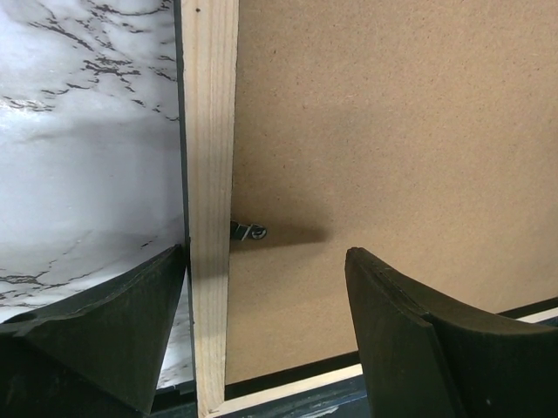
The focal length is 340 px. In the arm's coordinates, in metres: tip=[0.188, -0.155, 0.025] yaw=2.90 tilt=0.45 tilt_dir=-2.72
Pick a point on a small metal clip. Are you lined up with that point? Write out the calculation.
Small metal clip: at (255, 231)
Spot straight below the gripper: (258, 240)
Gap right in the image ≈ -0.001 m
Gap up in the image ≈ 0.006 m
Image right, in the arm's axes = (cos(yaw), sin(yaw)) = (cos(2.90), sin(2.90)) = (-0.971, 0.239)
Image up, in the arm's axes = (-sin(yaw), cos(yaw)) = (-0.239, -0.971)
Move = gap right * image right + gap up * image up = -0.001 * (-0.971, 0.239) + 0.006 * (-0.239, -0.971) = (0.000, -0.006) m
Goal = tip + move = (0.188, -0.155) + (0.000, -0.006) = (0.188, -0.161) m
Length of the move = sqrt(0.000^2 + (-0.006)^2) = 0.006 m
Lined up (within 0.02 m)? 0.006 < 0.02, so yes
